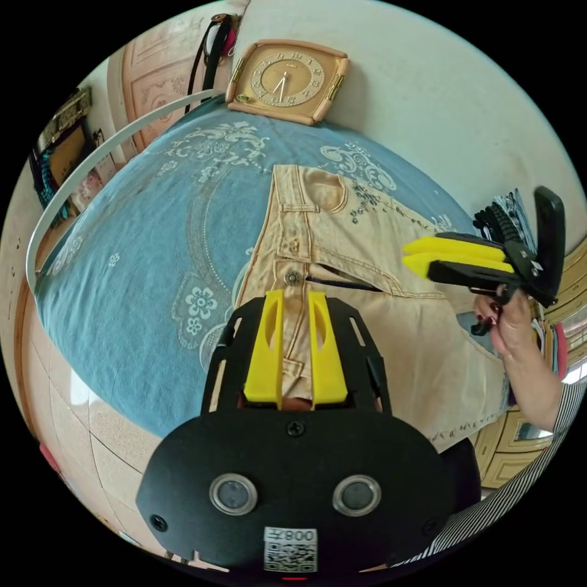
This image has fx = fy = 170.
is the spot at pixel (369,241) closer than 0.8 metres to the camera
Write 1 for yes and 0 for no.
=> 1
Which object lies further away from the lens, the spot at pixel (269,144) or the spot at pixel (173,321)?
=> Probably the spot at pixel (269,144).
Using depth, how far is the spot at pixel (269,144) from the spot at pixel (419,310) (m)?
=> Roughly 0.623 metres in a straight line.
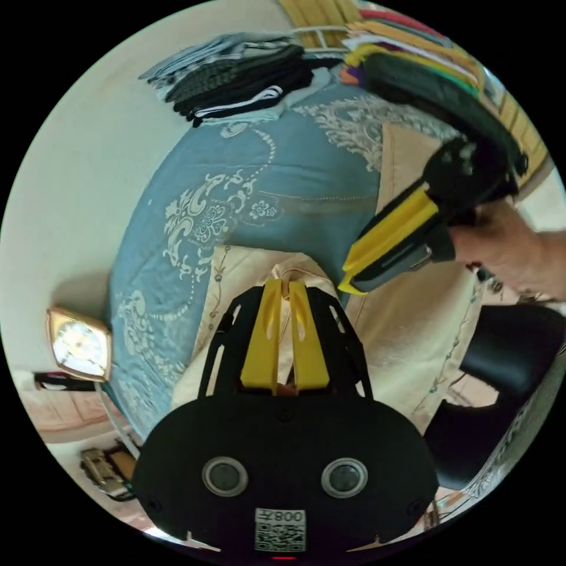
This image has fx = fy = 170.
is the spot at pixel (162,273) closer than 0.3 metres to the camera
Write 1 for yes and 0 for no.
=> 0
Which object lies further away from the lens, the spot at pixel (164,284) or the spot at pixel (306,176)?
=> Probably the spot at pixel (164,284).
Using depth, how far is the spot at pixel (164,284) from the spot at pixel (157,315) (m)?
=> Roughly 0.108 metres in a straight line.
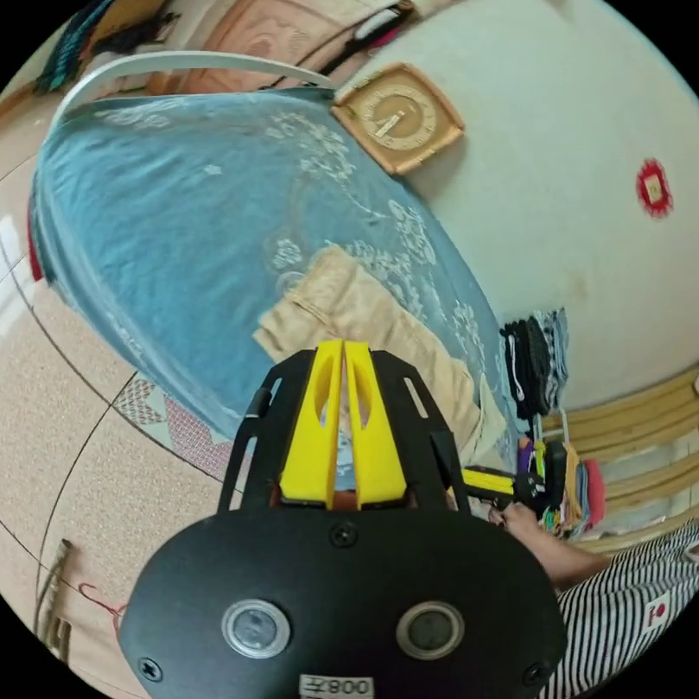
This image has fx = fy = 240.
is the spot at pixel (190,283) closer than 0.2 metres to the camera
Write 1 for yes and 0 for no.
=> 0
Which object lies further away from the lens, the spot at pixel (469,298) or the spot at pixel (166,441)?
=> Probably the spot at pixel (469,298).
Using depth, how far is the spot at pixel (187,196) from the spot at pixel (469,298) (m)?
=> Roughly 1.192 metres in a straight line.
